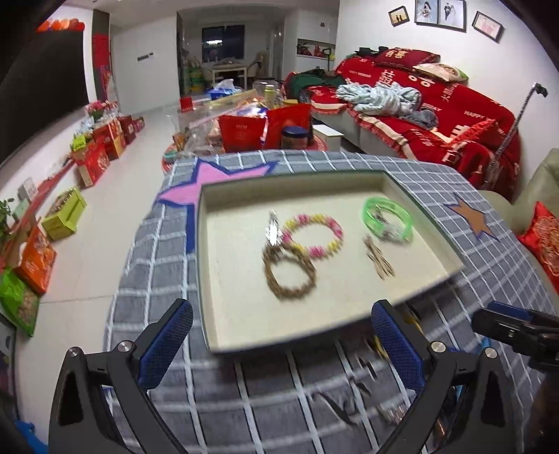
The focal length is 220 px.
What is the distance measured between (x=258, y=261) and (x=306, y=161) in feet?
0.845

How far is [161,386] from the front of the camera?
0.128 meters

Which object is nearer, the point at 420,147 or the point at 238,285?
the point at 238,285

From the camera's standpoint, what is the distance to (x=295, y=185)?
0.297 meters

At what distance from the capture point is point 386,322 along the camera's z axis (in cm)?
9.0

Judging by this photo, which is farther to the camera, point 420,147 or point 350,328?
point 420,147

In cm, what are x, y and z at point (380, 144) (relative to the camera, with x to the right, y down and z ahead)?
(65.9, -63.6, 124.0)

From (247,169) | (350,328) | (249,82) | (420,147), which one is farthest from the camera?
(249,82)

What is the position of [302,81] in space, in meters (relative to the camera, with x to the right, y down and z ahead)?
(0.249, -1.968, 2.152)

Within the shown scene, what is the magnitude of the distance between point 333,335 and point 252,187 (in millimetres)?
208

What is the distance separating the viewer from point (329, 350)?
0.164m

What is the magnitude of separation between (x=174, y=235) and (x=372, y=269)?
0.239 metres

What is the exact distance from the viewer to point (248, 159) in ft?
1.275

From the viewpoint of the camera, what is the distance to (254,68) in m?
4.262

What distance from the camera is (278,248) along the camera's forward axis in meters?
0.233

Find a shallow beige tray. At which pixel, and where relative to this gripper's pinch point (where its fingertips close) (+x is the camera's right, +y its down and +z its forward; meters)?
[237,307], offset (-0.041, 0.028, 0.058)

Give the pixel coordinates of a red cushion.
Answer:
(545,241)

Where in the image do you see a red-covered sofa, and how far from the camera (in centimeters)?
[441,114], 113.2 centimeters

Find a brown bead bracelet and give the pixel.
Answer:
(270, 279)

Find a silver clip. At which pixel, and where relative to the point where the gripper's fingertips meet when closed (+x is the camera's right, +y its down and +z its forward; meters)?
[273,231], offset (-0.010, -0.044, 0.123)

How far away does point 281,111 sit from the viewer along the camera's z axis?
669 millimetres

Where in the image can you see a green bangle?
(370,206)

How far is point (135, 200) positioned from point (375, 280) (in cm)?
151.5
